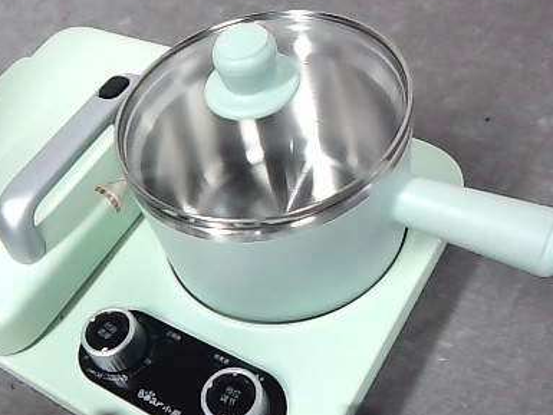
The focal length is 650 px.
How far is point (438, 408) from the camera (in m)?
0.38
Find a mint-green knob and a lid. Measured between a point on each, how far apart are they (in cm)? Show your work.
Mint-green knob: pixel (253, 81), depth ≈ 31.2 cm
Lid: pixel (263, 125), depth ≈ 32.7 cm
Offset in the image plane ≈ 1.9 cm
Depth offset = 32.7 − 31.2 = 1.5 cm
Total distance = √(offset in the image plane² + depth offset²) = √(1.9² + 1.5²) = 2.4 cm
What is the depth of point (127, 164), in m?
0.35
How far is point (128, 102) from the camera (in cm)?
36.7
